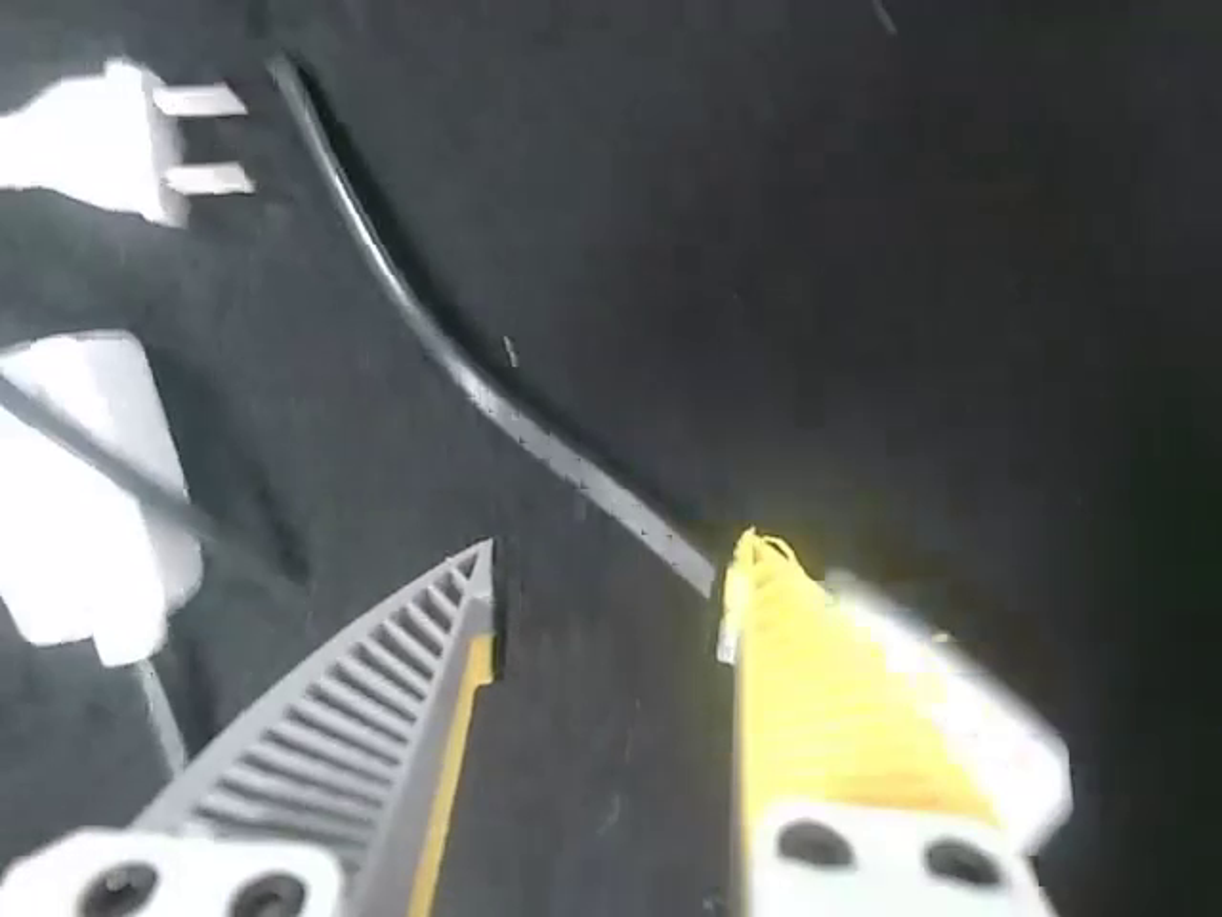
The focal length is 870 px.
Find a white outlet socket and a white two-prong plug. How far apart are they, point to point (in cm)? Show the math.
White outlet socket: pixel (77, 505), depth ≈ 14.4 cm
White two-prong plug: pixel (125, 138), depth ≈ 14.3 cm
Gap across the image ≈ 6.1 cm
Depth gap = 14.4 - 14.3 = 0.1 cm
Total distance = √(gap across the image² + depth gap²) = √(6.1² + 0.1²) = 6.1 cm
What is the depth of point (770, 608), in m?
0.111
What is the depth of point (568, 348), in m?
0.157
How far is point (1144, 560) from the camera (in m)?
0.158
